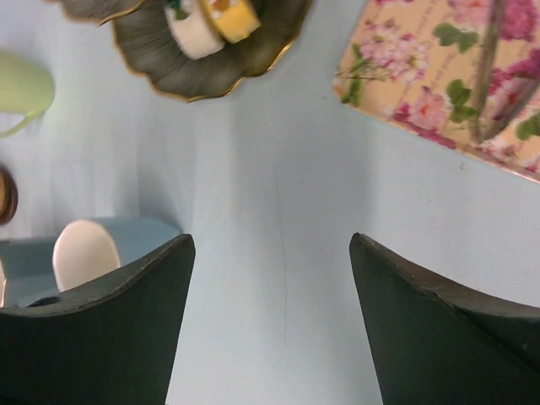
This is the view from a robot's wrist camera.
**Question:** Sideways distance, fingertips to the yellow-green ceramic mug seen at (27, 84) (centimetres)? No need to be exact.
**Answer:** left: 31 cm

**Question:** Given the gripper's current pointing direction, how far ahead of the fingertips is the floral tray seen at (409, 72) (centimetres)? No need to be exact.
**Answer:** around 19 cm

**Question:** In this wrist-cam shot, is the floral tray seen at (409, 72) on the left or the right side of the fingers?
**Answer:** right

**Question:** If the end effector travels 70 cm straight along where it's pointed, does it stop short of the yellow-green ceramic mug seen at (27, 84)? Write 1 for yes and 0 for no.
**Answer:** 0

